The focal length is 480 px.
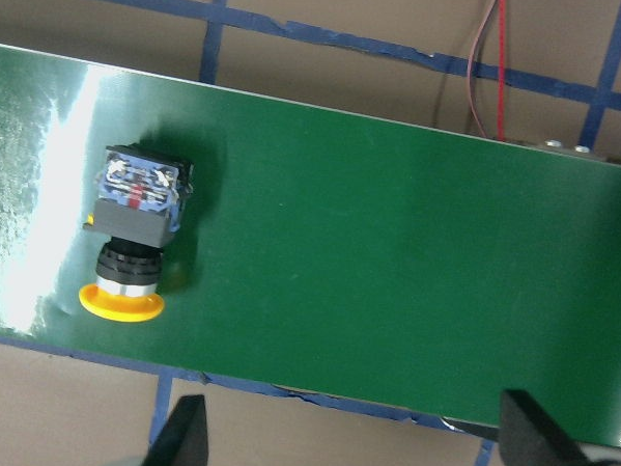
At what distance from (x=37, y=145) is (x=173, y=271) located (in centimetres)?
9.0

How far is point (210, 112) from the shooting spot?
0.231 m

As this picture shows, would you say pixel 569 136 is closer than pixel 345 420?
Yes

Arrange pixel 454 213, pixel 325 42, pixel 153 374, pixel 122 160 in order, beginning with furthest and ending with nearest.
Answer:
pixel 153 374 → pixel 325 42 → pixel 454 213 → pixel 122 160

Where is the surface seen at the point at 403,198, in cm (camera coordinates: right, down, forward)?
(4.6, -1.7, 23.9)

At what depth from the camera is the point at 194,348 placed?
0.849 ft

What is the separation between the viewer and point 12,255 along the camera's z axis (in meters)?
0.250

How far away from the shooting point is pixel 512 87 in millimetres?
291

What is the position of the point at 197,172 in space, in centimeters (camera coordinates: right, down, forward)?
(-5.6, -3.0, 23.8)

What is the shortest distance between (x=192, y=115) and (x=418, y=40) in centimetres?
14.5

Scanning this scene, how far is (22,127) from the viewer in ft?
0.773

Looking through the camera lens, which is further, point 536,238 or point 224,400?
point 224,400

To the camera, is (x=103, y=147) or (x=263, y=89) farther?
(x=263, y=89)

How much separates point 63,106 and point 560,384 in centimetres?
29.3

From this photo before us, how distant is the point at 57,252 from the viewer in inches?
9.82

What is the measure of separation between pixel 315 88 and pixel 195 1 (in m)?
0.087

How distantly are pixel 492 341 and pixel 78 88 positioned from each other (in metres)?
0.244

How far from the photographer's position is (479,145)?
0.761 feet

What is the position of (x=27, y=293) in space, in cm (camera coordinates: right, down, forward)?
(-14.9, 3.2, 25.5)

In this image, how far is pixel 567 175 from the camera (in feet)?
0.768

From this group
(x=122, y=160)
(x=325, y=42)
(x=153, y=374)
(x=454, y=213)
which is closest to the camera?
(x=122, y=160)

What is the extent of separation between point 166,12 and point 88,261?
0.501ft

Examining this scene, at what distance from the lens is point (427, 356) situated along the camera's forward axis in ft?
0.846
